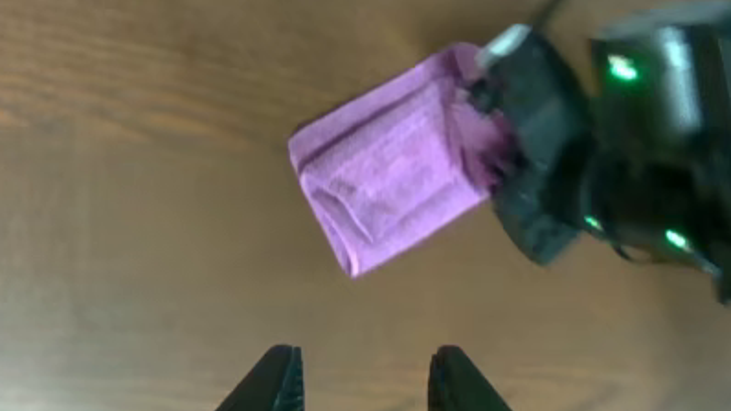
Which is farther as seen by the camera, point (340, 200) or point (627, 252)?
point (340, 200)

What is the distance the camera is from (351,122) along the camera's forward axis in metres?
0.467

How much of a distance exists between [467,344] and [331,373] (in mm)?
115

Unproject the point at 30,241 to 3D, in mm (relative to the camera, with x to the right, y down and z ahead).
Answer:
(-213, 22, 377)

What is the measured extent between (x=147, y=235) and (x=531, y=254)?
0.828 feet

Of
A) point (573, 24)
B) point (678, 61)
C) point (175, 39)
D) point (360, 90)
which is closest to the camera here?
point (678, 61)

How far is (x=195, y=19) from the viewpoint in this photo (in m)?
0.439

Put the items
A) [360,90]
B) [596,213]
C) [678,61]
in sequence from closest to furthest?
[678,61] < [596,213] < [360,90]

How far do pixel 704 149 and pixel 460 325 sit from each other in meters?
0.271

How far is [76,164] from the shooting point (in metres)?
0.394

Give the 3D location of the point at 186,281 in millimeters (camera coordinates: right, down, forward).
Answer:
(-122, 51, 410)

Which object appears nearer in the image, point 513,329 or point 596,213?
point 596,213

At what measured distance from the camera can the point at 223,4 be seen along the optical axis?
17.66 inches

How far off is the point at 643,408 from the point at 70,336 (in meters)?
0.470

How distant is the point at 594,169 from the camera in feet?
1.049

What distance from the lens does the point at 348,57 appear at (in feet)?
1.581

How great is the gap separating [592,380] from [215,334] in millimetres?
323

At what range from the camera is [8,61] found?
0.386 m

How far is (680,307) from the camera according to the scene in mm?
575

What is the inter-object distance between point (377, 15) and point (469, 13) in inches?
3.67

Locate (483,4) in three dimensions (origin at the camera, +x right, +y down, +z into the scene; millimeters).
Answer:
(110, -187, 544)

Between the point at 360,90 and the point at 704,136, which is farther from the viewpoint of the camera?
the point at 360,90

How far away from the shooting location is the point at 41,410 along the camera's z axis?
1.207ft
